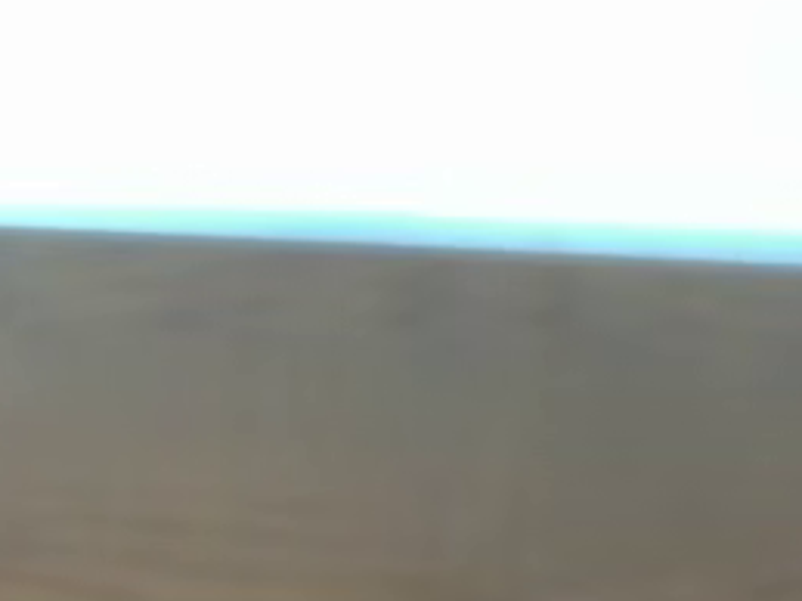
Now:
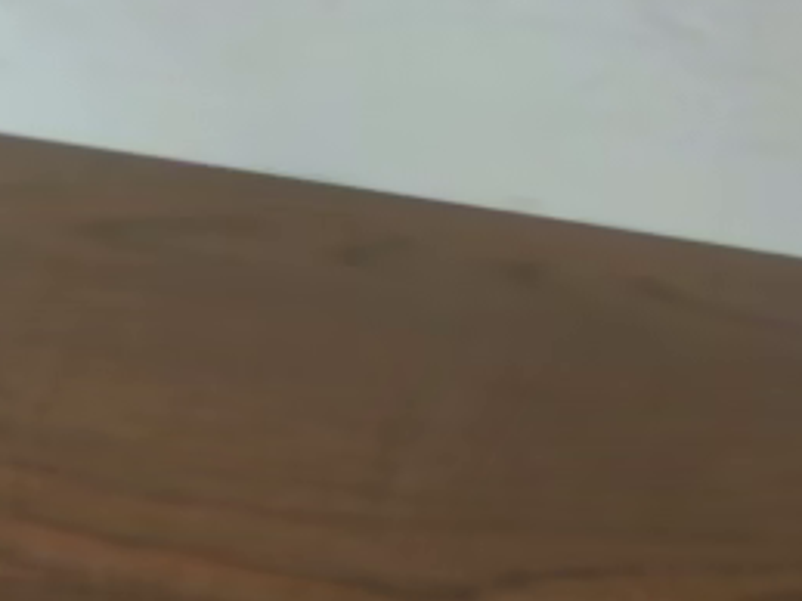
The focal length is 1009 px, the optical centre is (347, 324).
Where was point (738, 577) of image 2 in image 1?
[760, 594]
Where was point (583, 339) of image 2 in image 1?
[614, 374]
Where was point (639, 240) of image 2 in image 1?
[664, 265]
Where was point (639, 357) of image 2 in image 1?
[667, 387]
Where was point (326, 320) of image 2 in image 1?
[380, 382]
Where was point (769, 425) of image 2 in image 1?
[789, 443]
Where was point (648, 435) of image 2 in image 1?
[677, 464]
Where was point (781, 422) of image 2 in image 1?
[801, 439]
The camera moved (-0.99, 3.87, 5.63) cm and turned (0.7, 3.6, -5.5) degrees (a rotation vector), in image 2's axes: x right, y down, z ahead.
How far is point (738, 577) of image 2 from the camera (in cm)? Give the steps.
In image 1: (760, 594)
Lens distortion: small
With the camera's turn undone = (760, 594) rotated by (-0.7, -3.6, 5.5) degrees = (662, 636)
Shift in x = 662 - 738 = -76 px
Pixels from centre = 662 - 347 = 315 px
Depth = (focal length · move right - pixels from centre · move ahead) / shift = (1009 · (-0.99) - 315 · 5.63) / (-76) = (-998.91 - 1773.45) / (-76) = -2772.36 / (-76) = 36.5 cm
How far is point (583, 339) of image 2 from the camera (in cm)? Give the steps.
In image 1: (614, 374)
Lens distortion: small
With the camera's turn undone = (614, 374) rotated by (-0.7, -3.6, 5.5) degrees = (541, 408)
Shift in y = 408 - 339 = 69 px
Pixels from centre = 408 - 324 = 84 px
Depth = (focal length · move down - pixels from centre · move ahead) / shift = (1009 · 3.87 - 84 · 5.63) / 69 = (3904.83 - 472.92) / 69 = 3431.91 / 69 = 49.7 cm
